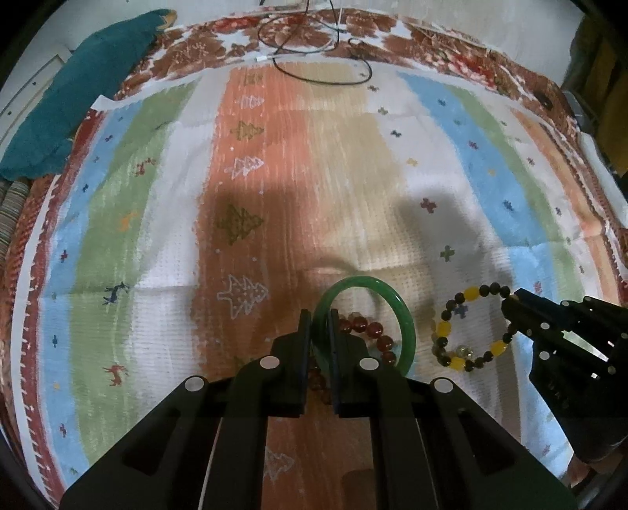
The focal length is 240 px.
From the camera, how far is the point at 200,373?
15.6cm

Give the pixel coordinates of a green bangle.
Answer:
(406, 334)

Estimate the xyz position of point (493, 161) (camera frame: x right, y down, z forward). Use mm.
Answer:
(273, -151, 279)

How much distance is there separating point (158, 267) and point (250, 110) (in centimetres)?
23.1

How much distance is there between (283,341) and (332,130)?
259mm

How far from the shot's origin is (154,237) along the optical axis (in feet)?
0.644

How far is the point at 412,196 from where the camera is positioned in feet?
0.771

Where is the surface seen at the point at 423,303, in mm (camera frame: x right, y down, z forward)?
(92, 39, 194)

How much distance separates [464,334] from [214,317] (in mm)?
217

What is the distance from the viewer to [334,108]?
0.284 m

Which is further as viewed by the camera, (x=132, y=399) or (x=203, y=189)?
(x=203, y=189)

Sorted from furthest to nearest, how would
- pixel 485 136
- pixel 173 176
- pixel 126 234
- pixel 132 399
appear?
pixel 485 136 > pixel 173 176 > pixel 126 234 > pixel 132 399

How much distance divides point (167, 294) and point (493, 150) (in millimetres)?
486

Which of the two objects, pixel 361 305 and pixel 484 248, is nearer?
pixel 361 305

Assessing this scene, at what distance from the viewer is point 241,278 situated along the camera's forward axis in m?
0.190

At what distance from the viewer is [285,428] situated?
0.145 m

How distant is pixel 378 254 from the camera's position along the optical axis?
20.9cm

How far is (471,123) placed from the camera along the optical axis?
0.316 metres
